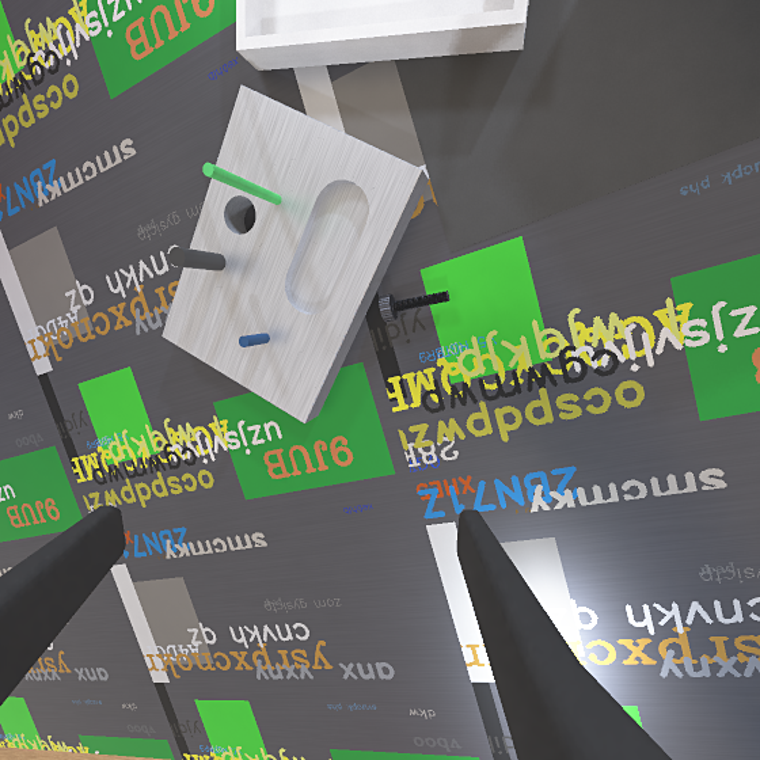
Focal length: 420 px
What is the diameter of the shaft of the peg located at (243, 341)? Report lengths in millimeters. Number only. 6
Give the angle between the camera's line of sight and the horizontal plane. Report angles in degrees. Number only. 70
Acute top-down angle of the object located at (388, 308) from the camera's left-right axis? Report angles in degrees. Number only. 11
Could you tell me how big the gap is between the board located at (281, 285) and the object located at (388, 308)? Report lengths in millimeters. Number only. 5
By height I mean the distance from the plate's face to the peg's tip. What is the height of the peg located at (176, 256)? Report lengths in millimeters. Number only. 32
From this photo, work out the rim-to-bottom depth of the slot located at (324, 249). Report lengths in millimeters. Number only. 6
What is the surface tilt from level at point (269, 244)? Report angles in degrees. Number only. 0
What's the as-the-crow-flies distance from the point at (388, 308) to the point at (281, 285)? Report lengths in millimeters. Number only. 61
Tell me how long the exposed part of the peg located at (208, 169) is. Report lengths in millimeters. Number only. 55
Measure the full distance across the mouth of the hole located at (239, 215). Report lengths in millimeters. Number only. 20
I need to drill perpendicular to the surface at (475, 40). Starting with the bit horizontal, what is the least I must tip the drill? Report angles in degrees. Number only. 0
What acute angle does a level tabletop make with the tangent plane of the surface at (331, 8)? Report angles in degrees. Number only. 0
